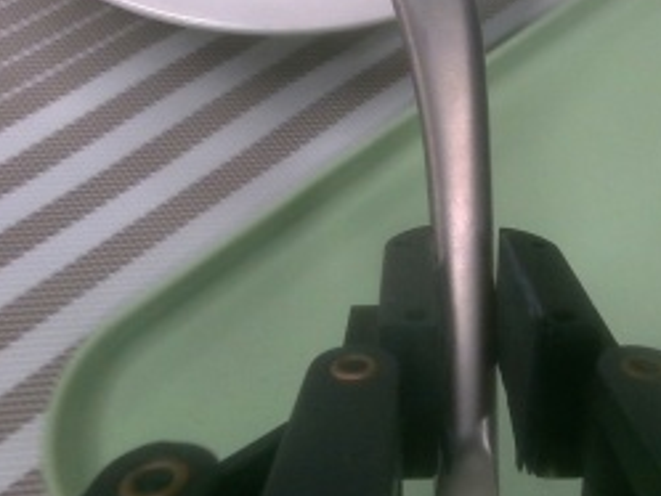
> Tell me the distance from the viewpoint to the metal cutlery handle at (x=449, y=173).
Approximately 9.7cm.
> closest to cam between the spot at pixel (x=253, y=242) and the spot at pixel (x=481, y=285)?
The spot at pixel (x=481, y=285).
> Looking at this photo, is the spot at pixel (x=65, y=1) or the spot at pixel (x=57, y=460) farther from where the picture was taken?
The spot at pixel (x=65, y=1).
